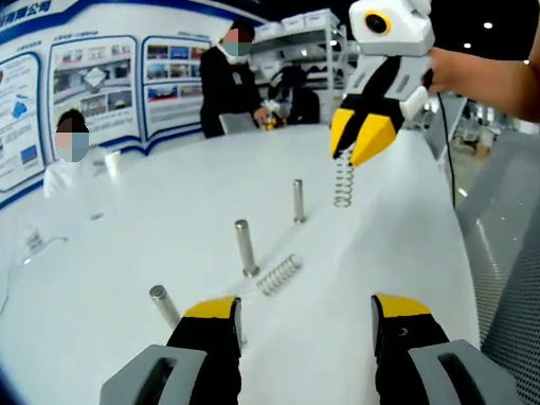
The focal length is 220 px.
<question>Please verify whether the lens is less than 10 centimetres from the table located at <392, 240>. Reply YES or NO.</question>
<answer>NO</answer>
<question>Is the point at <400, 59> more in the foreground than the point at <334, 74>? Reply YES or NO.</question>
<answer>YES</answer>
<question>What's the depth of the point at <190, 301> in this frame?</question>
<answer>approx. 18.6 centimetres</answer>
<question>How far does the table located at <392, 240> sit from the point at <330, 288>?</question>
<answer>approx. 10.9 centimetres</answer>
